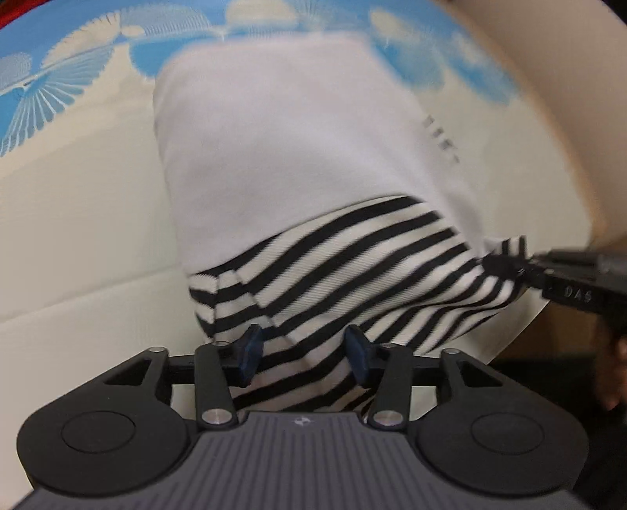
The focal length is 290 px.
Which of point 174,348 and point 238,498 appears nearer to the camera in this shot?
point 238,498

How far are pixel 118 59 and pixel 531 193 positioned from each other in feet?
2.326

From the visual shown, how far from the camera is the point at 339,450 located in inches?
1.96

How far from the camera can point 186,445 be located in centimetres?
4.8

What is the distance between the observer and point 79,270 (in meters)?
0.185

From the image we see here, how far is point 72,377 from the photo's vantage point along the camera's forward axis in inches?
6.20

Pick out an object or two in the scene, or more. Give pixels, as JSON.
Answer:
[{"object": "striped garment", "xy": [337, 259]}]

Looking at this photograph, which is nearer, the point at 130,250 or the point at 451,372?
the point at 451,372

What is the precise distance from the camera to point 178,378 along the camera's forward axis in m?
0.087

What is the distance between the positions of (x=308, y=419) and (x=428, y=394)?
0.231 metres

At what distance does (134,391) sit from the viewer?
6.2 centimetres

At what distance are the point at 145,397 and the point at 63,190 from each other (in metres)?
0.253

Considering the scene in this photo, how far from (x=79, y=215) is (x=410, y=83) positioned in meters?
0.487

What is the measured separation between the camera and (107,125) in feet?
0.746

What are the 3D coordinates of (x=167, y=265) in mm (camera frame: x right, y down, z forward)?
(-111, 3, 211)

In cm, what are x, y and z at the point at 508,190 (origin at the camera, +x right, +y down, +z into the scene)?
(32.8, -11.6, 38.3)

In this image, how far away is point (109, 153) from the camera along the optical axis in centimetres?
22.0

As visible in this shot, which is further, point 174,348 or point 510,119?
point 510,119
